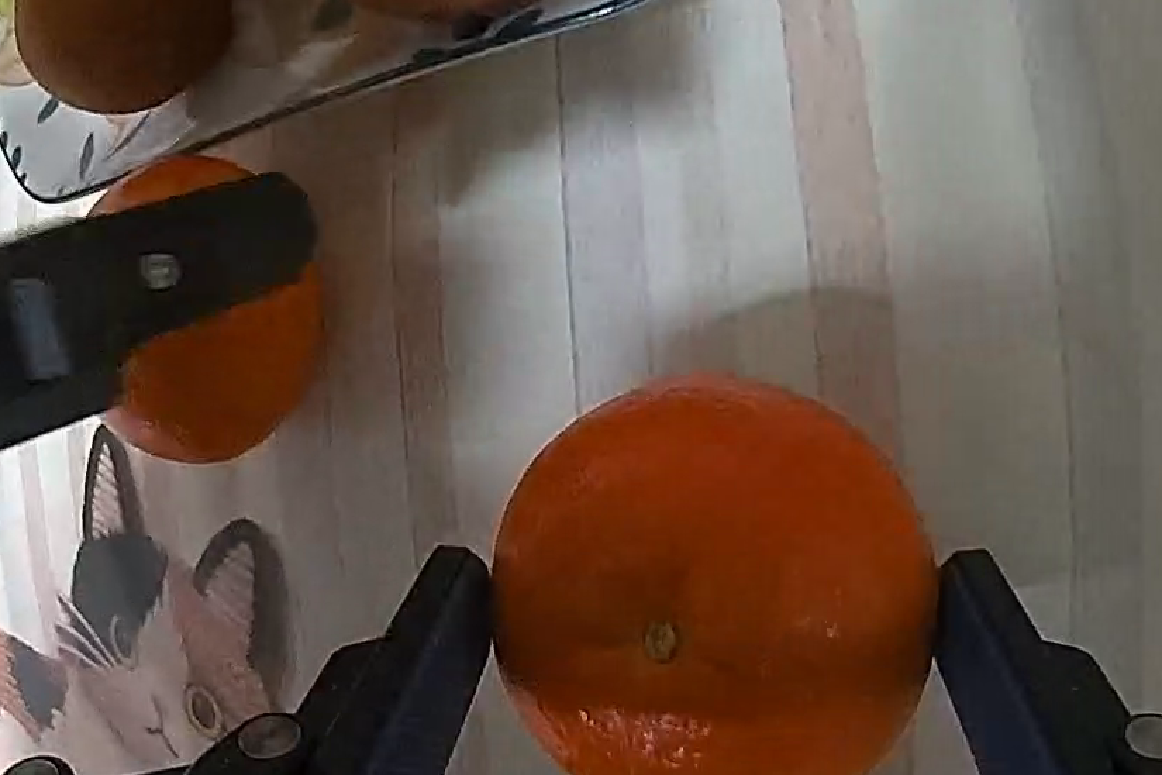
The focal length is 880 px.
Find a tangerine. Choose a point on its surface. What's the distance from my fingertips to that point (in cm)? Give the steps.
Where the fingertips would meet: at (715, 582), depth ≈ 12.9 cm
Tangerine: at (710, 555), depth ≈ 9.2 cm
Ahead = object depth - fingertip depth = 9.2 - 12.9 = -3.7 cm
Right of the fingertips ≈ -0.1 cm
Down from the fingertips ≈ -1.3 cm
Straight-line distance = √(ahead² + right² + down²) = √((-3.7)² + (-0.1)² + (-1.3)²) = 3.9 cm
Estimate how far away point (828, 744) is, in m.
0.093
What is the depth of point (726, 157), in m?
0.150
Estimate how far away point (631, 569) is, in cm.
9.5
